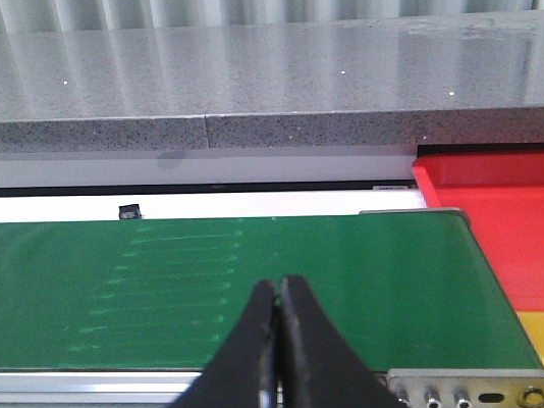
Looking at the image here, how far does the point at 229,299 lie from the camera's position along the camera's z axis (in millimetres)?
303

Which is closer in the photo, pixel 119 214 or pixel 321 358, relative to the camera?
pixel 321 358

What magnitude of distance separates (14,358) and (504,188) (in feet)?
1.532

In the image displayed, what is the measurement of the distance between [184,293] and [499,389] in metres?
0.178

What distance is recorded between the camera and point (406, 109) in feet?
1.641

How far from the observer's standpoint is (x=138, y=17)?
992mm

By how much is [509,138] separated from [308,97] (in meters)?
0.210

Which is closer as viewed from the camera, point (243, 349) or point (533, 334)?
point (243, 349)

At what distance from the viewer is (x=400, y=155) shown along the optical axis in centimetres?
53.7

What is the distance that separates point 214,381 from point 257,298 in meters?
0.029

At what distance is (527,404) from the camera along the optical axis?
24.3 centimetres

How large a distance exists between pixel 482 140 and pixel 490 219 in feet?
0.269

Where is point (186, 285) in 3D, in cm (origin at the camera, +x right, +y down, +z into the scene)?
(-5.3, 5.0, 31.8)

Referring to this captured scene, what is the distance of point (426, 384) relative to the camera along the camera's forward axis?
24.3 cm

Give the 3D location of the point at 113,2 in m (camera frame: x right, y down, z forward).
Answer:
(-0.310, -0.394, 0.975)

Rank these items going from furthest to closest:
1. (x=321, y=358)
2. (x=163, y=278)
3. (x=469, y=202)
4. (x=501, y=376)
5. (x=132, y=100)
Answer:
(x=132, y=100) → (x=469, y=202) → (x=163, y=278) → (x=501, y=376) → (x=321, y=358)

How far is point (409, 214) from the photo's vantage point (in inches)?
14.59

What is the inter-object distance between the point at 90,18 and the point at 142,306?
2.862 feet

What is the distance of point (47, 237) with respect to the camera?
37.9 centimetres

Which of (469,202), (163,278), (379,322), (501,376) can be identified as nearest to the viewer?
(501,376)

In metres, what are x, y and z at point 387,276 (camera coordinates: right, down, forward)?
(0.071, 0.045, 0.310)

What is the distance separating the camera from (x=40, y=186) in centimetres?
60.2

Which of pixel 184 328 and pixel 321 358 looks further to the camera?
pixel 184 328
